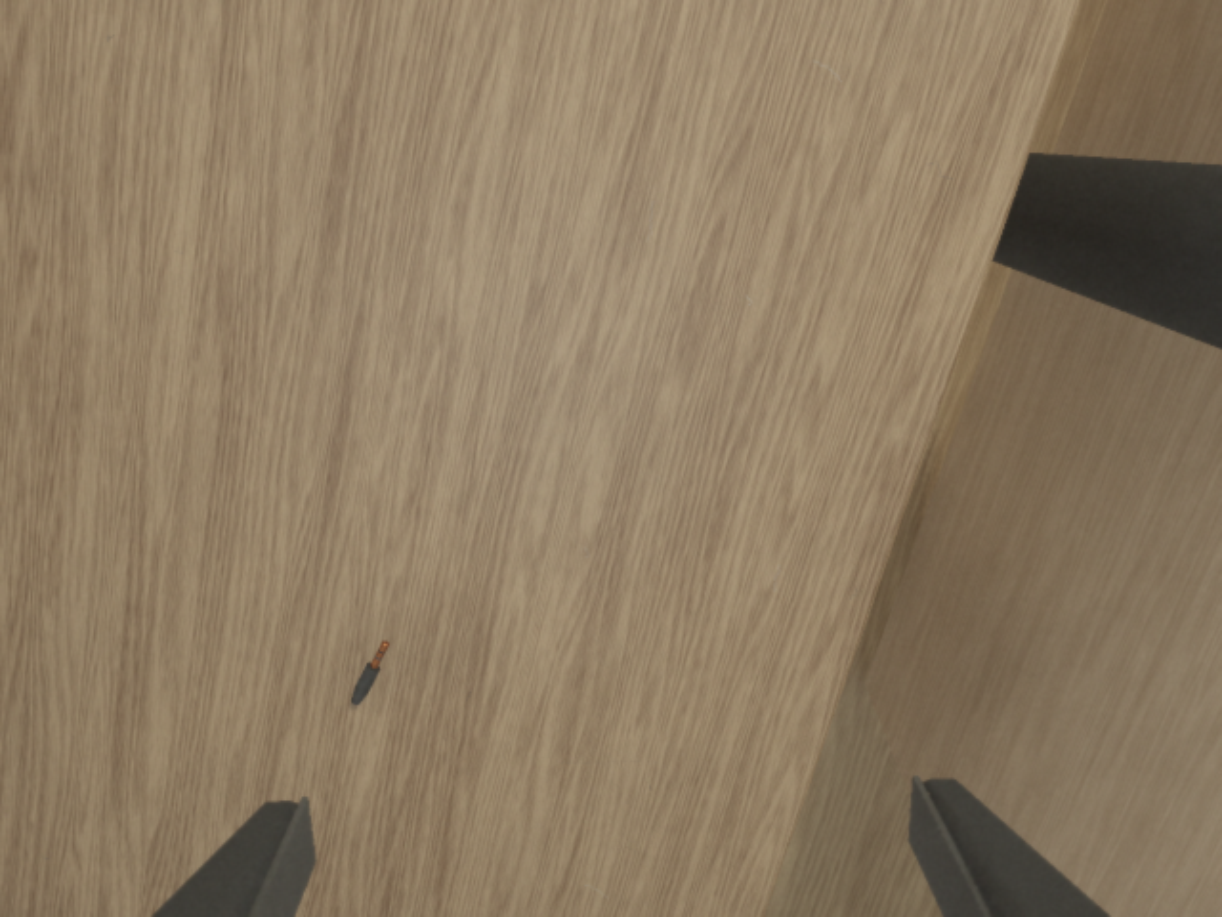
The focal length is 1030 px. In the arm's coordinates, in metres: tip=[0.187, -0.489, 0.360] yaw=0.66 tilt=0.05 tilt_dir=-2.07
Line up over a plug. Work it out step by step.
Plug: pixel (369, 675)
Going straight down, the gripper lands at: (634, 354)
Gap right in the image ≈ -0.122 m
Gap up in the image ≈ -0.141 m
Image right, in the arm's axes = (cos(yaw), sin(yaw)) = (cos(0.66), sin(0.66)) = (0.790, 0.613)
Image up, in the arm's axes = (-sin(yaw), cos(yaw)) = (-0.613, 0.790)
Move = gap right · image right + gap up · image up = -0.122 · (0.790, 0.613) + (-0.141) · (-0.613, 0.790) = (-0.010, -0.186) m
Target = tip + move = (0.187, -0.489) + (-0.010, -0.186) = (0.177, -0.675) m
Distance to move = √((-0.010)² + (-0.186)²) = 0.186 m
Already lined up (within 0.02 m)? 0.186 ≥ 0.02, so no
